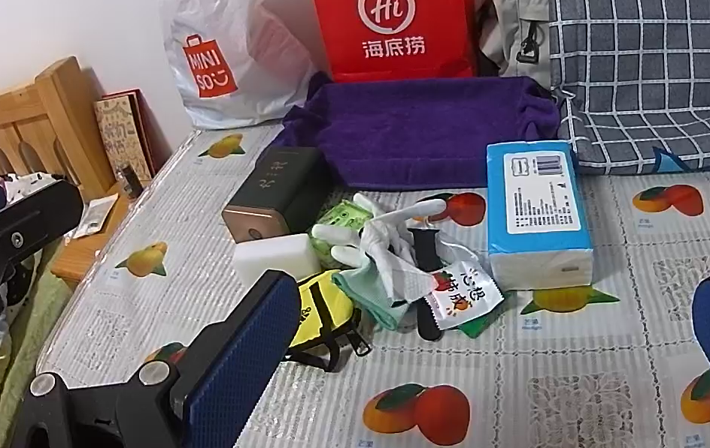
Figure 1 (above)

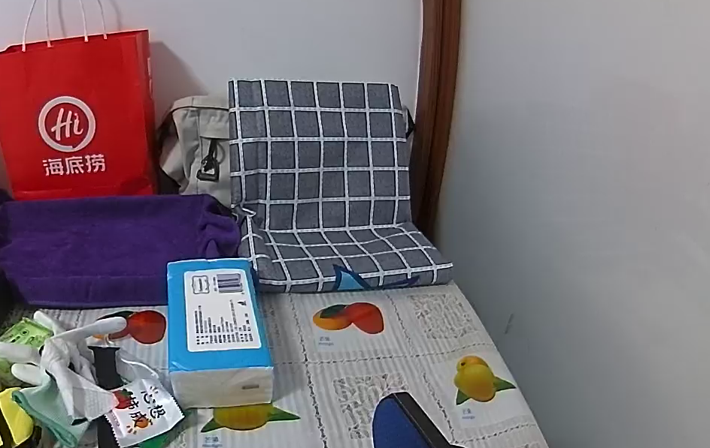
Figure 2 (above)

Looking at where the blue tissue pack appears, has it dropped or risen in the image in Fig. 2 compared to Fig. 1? dropped
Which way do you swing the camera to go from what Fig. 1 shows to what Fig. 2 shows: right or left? right
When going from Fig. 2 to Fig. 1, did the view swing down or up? down
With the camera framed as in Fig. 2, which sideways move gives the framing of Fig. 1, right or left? left
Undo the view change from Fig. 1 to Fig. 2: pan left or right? left
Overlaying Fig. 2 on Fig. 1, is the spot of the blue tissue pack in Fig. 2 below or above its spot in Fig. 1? below
